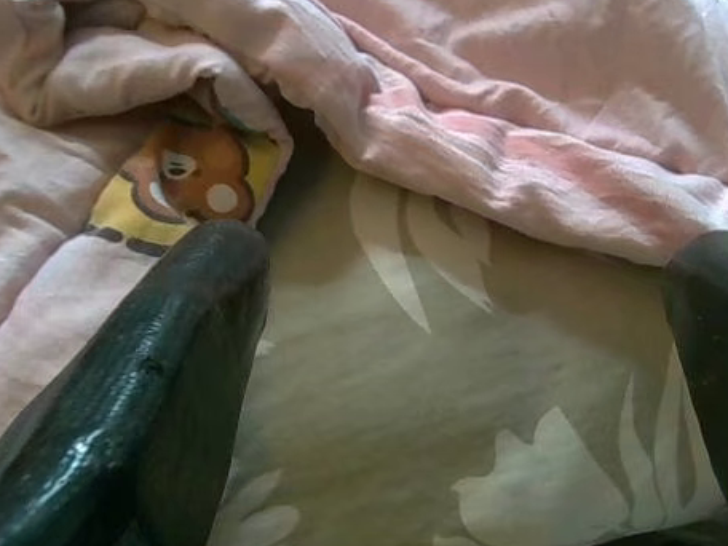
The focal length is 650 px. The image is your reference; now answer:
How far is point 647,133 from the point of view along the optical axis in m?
0.200

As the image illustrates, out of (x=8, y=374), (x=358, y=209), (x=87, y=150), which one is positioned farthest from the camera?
(x=358, y=209)

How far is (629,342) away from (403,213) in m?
0.084

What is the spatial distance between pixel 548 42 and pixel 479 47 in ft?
0.083

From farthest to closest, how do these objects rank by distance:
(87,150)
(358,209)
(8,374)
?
(358,209) > (87,150) > (8,374)

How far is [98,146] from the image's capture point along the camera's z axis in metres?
0.192

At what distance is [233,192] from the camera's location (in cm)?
20.0

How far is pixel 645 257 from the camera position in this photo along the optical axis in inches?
7.14

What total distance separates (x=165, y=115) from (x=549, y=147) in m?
0.123

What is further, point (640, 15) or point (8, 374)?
point (640, 15)

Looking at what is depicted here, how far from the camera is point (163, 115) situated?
204 mm

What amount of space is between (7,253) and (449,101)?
0.463 ft

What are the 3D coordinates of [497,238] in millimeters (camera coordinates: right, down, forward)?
(44, -11, 208)

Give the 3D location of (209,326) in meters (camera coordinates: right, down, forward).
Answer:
(-0.017, 0.006, 0.074)

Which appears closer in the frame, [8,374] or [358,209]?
[8,374]

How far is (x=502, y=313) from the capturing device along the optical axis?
203 mm

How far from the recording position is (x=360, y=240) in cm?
21.6

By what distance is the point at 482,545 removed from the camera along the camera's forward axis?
0.664 feet

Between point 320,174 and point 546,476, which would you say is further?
point 320,174

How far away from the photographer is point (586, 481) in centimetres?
19.6

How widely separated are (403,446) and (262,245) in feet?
0.386

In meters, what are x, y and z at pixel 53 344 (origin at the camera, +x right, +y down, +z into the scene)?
(-0.077, 0.017, 0.167)
